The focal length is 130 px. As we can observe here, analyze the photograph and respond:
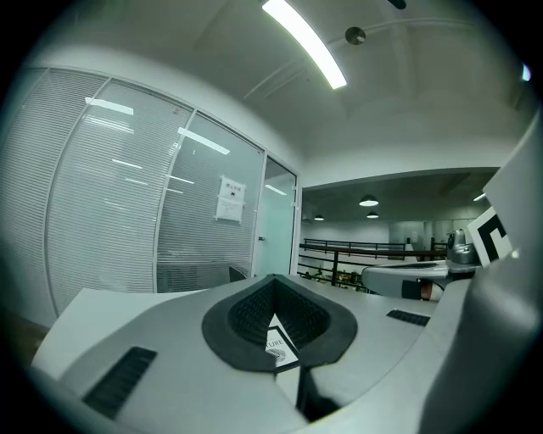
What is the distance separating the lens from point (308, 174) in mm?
2398

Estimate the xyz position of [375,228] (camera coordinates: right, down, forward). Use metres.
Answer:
(4.897, 0.627, 5.113)

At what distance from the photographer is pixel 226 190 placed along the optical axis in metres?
1.300

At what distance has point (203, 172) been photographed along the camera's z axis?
43.80 inches

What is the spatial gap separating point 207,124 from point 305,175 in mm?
1902

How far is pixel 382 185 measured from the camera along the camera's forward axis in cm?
331.1

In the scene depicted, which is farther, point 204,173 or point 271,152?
point 271,152

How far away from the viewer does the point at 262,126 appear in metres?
1.665

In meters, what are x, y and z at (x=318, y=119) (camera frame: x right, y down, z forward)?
(0.917, -1.905, 2.105)

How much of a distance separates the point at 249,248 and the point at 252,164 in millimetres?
1061

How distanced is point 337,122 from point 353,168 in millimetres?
1064

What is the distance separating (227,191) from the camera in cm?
130.9

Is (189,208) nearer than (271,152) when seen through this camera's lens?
Yes

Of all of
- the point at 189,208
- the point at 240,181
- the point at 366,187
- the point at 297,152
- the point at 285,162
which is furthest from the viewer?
the point at 366,187

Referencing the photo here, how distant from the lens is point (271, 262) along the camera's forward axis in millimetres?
2453

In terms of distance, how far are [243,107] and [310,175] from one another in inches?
63.92

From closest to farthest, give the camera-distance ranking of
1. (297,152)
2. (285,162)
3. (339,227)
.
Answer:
(285,162) < (297,152) < (339,227)

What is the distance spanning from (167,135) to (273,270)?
2.565 meters

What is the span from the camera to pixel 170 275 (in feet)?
2.878

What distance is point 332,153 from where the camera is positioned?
210.5cm

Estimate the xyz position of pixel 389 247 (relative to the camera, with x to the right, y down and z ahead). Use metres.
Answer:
(5.471, 1.496, 4.692)

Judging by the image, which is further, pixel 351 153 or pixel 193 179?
pixel 351 153

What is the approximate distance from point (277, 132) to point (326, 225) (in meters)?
5.578
